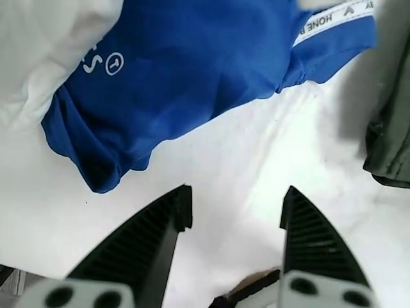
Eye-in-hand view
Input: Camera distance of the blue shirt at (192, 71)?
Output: 147 millimetres from the camera.
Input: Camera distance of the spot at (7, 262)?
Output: 265 millimetres from the camera.
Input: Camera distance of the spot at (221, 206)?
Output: 238 millimetres from the camera.
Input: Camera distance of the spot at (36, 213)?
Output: 244 millimetres from the camera.
